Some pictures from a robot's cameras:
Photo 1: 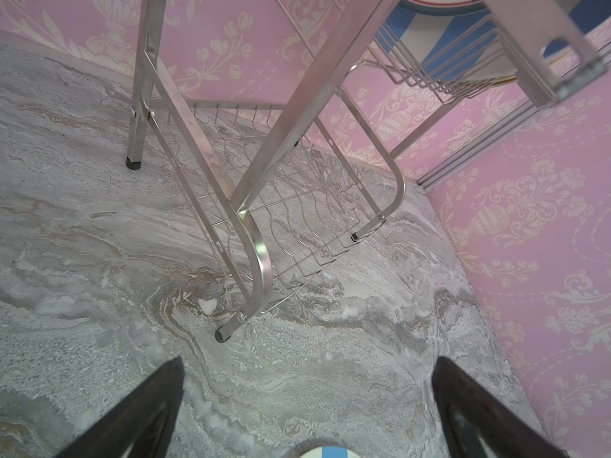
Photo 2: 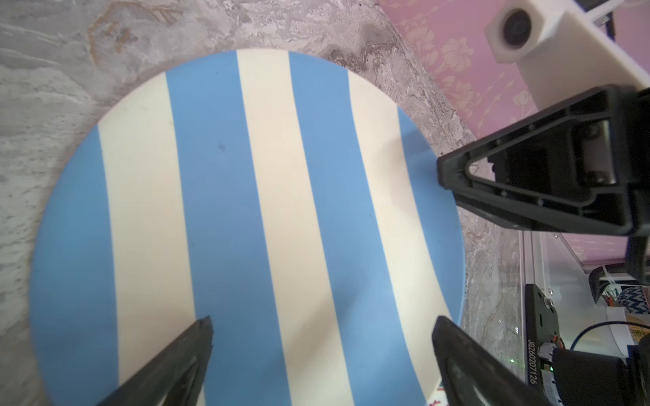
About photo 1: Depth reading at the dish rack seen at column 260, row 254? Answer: About 0.198 m from the camera.
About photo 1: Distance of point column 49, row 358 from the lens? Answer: About 0.213 m.
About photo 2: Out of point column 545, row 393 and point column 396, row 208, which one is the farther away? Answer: Point column 545, row 393 is further.
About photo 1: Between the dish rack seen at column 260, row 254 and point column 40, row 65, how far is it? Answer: Looks like 0.380 m.
